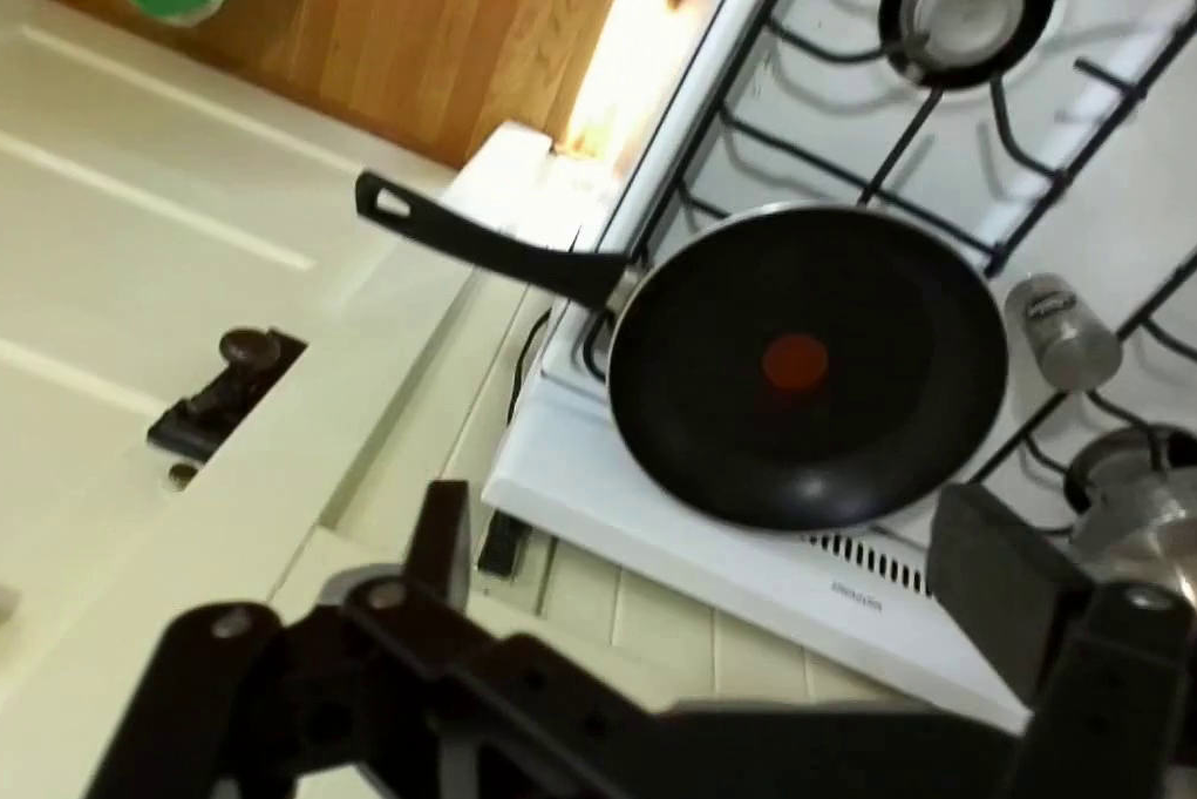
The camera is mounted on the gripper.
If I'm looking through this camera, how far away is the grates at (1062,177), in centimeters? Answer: Roughly 57.5 centimeters
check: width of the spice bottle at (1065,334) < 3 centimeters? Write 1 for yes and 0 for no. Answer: 0
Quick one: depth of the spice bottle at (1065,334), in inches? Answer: Roughly 21.1 inches
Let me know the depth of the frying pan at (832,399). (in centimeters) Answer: Roughly 62.5 centimeters
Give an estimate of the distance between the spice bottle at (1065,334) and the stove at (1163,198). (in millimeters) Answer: Roughly 133 millimeters
